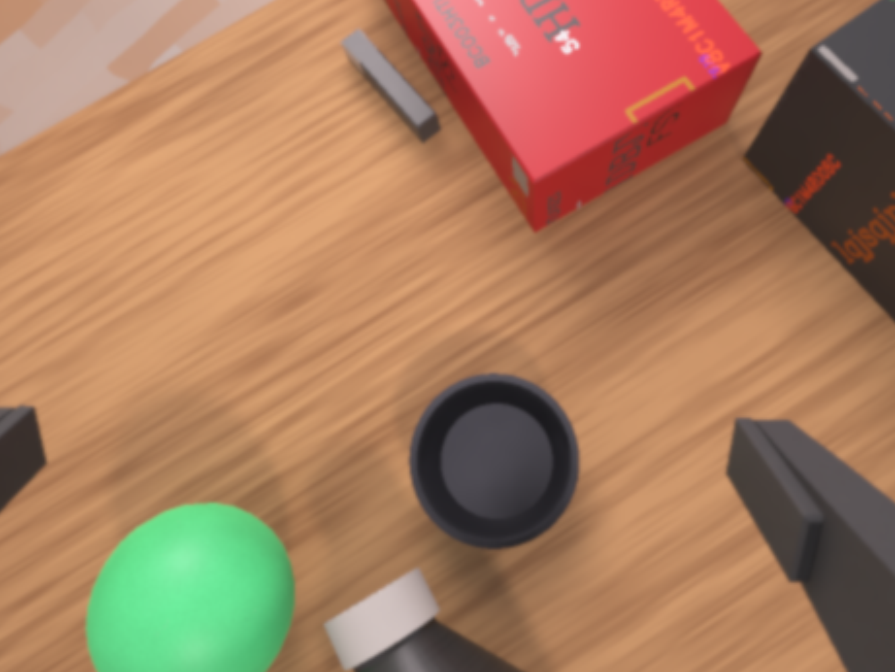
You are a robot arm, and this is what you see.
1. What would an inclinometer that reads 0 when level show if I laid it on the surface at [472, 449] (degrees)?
0
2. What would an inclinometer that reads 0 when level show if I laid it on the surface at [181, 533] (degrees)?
49
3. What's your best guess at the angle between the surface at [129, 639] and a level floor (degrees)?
12
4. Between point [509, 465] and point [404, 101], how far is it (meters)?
0.138
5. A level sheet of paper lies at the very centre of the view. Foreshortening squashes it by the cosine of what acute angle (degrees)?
14
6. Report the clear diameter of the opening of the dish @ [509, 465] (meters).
0.049
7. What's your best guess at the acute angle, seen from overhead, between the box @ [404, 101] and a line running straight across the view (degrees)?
52
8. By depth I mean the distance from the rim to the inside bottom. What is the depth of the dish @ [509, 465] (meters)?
0.015
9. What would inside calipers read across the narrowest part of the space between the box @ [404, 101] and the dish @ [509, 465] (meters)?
0.097
